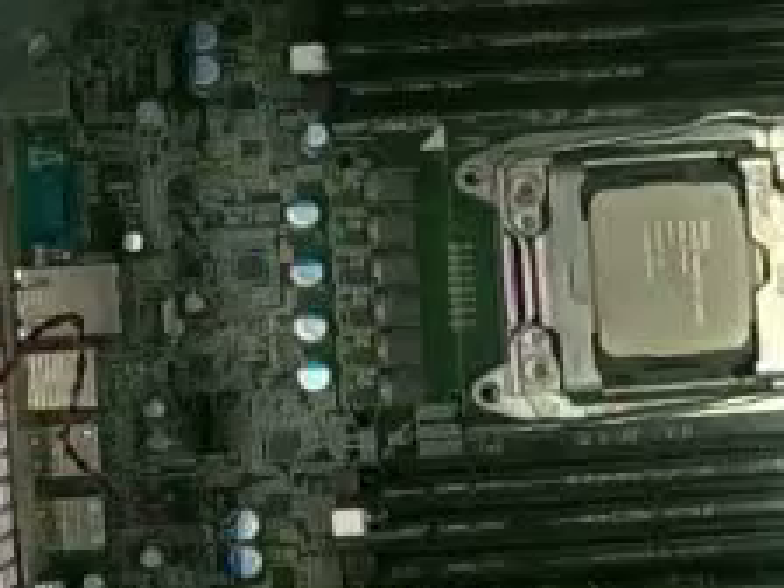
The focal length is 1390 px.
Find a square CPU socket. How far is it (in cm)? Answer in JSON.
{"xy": [670, 243], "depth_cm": 35.3}
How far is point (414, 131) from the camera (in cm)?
36.0
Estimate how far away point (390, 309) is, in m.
0.352
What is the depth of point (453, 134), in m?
0.360
